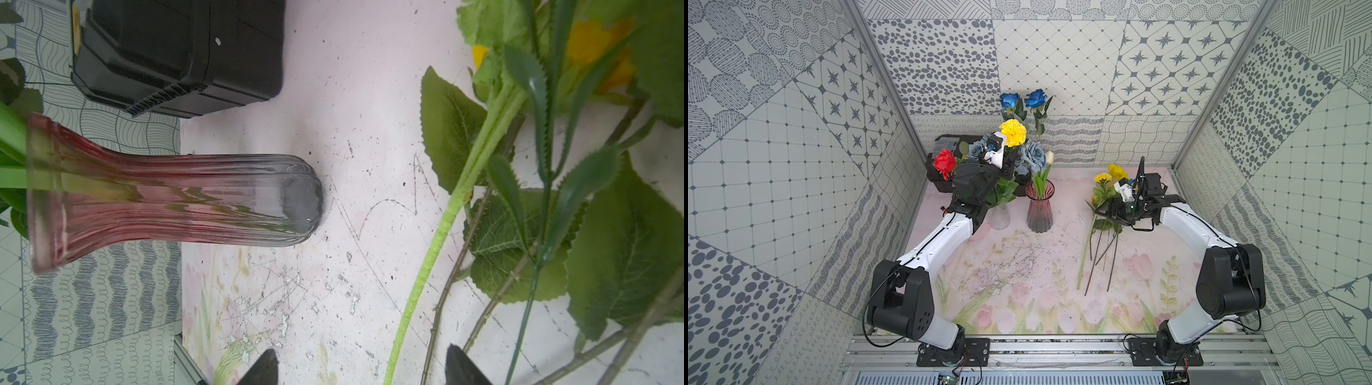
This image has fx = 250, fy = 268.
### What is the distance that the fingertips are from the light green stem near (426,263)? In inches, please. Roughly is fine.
~3in

